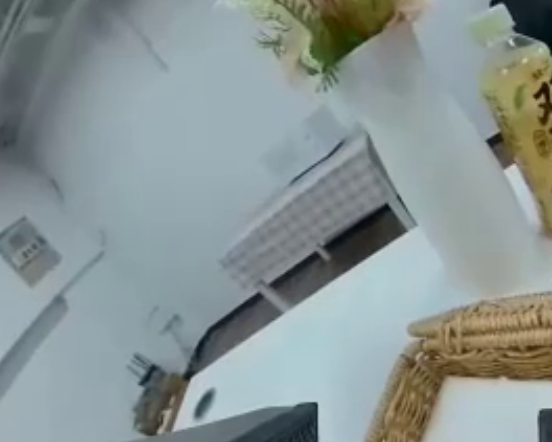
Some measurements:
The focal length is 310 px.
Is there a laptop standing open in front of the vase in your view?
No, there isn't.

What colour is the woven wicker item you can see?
It is a light golden brown.

Which one's further back, pixel (168, 376) or pixel (542, 290)?
Pixel (168, 376).

how much deeper in the frame is the yellow bottle located at (538, 145) than pixel (442, 336)
Approximately 27 mm.

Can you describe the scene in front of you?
I see a white tabletop at a tilted angle, with a tall white vase of flowers and greenery, a bottle of yellow drink and a woven wicker item on it. Behind it is a pale room with a piece of furniture covered in a checked cloth against the wall.

Of pixel (408, 260) and pixel (484, 413), which sits deeper in the scene?
Pixel (408, 260).

Tell me the distance from the camera to pixel (270, 9).
Approximately 183 mm.

